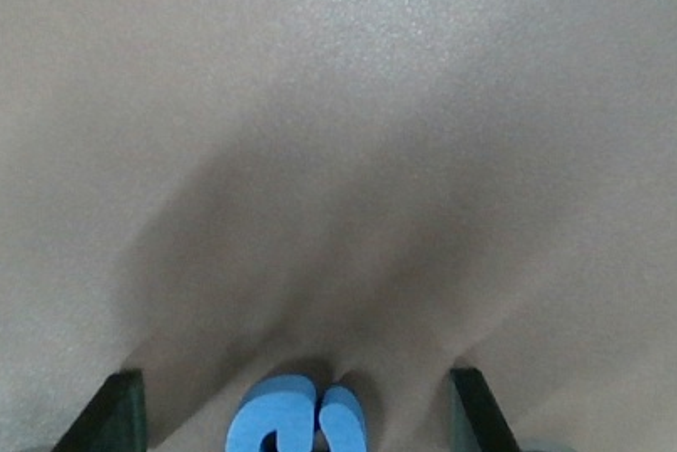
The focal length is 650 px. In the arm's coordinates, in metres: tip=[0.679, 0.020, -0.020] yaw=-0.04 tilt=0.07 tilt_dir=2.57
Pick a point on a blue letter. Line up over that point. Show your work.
Blue letter: at (298, 449)
Where the gripper would land: (294, 392)
Gap right in the picture: about 0.002 m
Gap up in the picture: about -0.004 m
Picture right, in the arm's axes = (cos(yaw), sin(yaw)) = (cos(-0.04), sin(-0.04)) = (0.999, -0.040)
Picture up, in the arm's axes = (-sin(yaw), cos(yaw)) = (0.040, 0.999)
Move = gap right * picture right + gap up * picture up = 0.002 * (0.999, -0.040) + (-0.004) * (0.040, 0.999) = (0.002, -0.004) m
Goal = tip + move = (0.679, 0.020) + (0.002, -0.004) = (0.681, 0.016) m
Distance to move = sqrt(0.002^2 + (-0.004)^2) = 0.004 m
Lined up before moving (within 0.02 m)? 0.004 < 0.02, so yes
